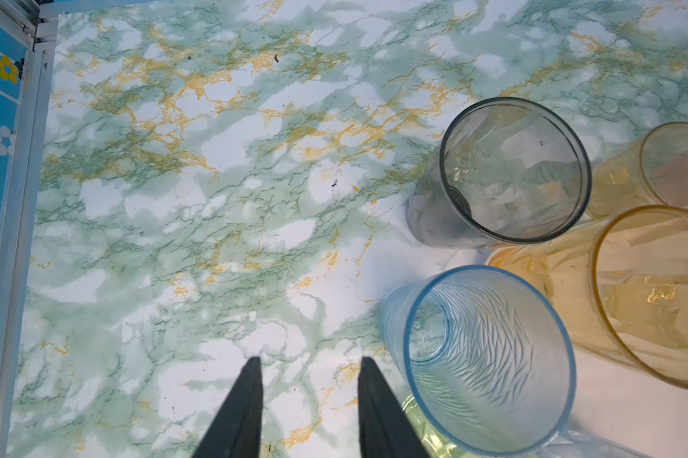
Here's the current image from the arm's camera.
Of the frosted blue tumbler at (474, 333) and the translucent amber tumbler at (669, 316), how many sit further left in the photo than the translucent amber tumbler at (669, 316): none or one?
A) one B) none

A

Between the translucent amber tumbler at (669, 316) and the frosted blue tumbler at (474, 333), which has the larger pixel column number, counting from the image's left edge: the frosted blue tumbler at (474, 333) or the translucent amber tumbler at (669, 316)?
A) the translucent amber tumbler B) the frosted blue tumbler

A

